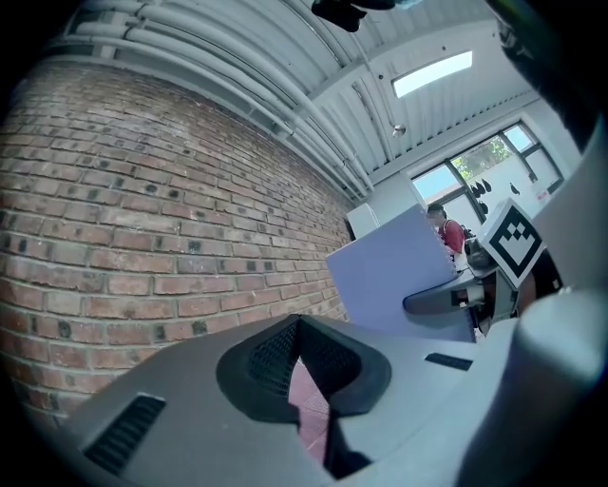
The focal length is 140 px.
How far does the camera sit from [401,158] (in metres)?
2.222

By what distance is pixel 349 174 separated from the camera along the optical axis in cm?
186.3

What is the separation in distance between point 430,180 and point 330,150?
239.5 centimetres

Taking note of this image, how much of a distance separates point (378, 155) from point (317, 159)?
1482 millimetres

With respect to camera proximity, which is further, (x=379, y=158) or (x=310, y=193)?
(x=379, y=158)

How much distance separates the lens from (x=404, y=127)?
123.4 cm

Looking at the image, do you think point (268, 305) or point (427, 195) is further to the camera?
point (427, 195)

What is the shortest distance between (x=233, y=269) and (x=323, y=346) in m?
0.454

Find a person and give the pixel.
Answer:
[446, 229]

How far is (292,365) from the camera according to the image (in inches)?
3.46

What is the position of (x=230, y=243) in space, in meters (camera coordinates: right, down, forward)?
(-0.259, 0.005, 0.483)

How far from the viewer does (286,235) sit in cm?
74.6

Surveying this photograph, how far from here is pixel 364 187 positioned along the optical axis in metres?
2.347

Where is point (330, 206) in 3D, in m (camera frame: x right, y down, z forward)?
(0.290, -0.379, 1.482)

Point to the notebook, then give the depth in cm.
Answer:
(399, 277), 18.2 cm

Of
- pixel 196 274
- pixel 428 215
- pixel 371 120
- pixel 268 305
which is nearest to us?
pixel 428 215

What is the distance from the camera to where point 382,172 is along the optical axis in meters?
2.460

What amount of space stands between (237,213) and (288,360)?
0.576 metres

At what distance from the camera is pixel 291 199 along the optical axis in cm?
93.2
